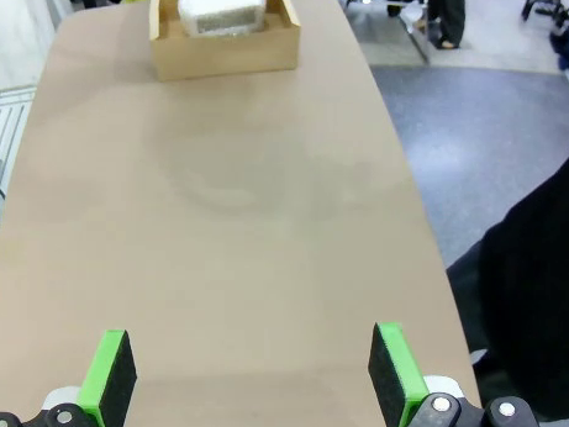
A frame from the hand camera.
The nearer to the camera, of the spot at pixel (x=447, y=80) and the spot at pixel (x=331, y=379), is the spot at pixel (x=331, y=379).
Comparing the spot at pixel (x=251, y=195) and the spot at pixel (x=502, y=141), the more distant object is the spot at pixel (x=502, y=141).
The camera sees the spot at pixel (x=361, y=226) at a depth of 587 millimeters.
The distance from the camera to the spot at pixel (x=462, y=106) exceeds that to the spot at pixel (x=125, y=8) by 1247 millimeters.
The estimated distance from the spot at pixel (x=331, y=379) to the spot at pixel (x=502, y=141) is 1913 millimeters.
